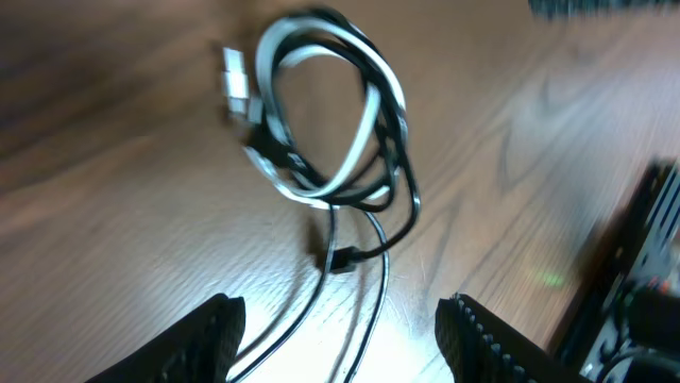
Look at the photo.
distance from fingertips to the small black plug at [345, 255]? Around 0.143 metres.
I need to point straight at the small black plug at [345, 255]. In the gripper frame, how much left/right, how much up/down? Right by 0.003 metres, down by 0.072 metres.
